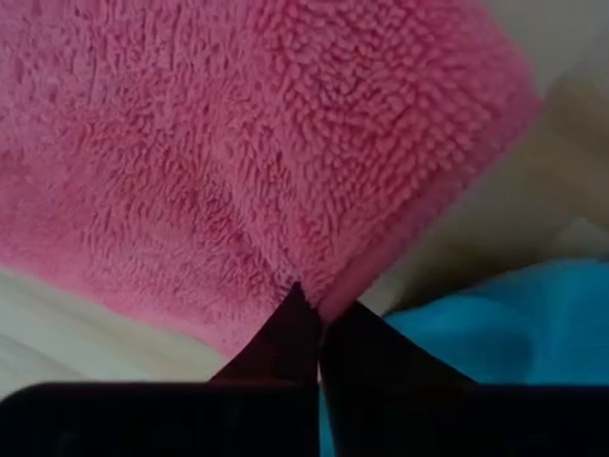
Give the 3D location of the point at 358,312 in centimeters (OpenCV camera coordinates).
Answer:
(1.1, 1.7, 8.4)

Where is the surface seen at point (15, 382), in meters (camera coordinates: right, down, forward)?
(-0.142, 0.076, 0.192)

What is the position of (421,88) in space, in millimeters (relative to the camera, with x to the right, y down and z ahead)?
(25, -30, 89)

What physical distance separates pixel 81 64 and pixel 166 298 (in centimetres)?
7.4

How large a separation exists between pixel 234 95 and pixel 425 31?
45 millimetres

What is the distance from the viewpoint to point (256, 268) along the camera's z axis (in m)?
0.119

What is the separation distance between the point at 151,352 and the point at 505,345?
126 mm

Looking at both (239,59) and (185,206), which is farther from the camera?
(185,206)

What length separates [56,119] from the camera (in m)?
0.112

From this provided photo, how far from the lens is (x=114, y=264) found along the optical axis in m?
0.134

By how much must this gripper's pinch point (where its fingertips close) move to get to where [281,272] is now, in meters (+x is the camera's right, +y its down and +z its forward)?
(-0.012, -0.008, 0.005)

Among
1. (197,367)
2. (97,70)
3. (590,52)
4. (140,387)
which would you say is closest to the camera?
(140,387)

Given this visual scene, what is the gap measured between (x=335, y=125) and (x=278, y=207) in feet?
0.085

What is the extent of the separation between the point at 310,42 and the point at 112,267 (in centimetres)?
9.6

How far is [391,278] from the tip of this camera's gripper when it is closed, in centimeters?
2.2

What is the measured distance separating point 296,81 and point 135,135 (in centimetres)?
4.8

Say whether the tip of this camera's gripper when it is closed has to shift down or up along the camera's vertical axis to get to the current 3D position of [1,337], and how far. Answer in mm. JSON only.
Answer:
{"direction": "down", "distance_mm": 29}

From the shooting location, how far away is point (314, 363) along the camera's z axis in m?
0.065

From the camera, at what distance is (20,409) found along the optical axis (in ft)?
0.108

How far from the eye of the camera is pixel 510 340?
0.110 m

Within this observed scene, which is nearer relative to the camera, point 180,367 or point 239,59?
point 239,59

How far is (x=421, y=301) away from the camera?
0.396ft

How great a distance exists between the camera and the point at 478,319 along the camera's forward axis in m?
0.109

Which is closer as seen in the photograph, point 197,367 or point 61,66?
point 61,66

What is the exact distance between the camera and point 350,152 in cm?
9.7

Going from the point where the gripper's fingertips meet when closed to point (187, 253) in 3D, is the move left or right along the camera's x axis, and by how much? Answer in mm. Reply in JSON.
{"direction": "left", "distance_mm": 41}

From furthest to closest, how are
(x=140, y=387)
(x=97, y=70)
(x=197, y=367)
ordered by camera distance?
(x=197, y=367)
(x=97, y=70)
(x=140, y=387)
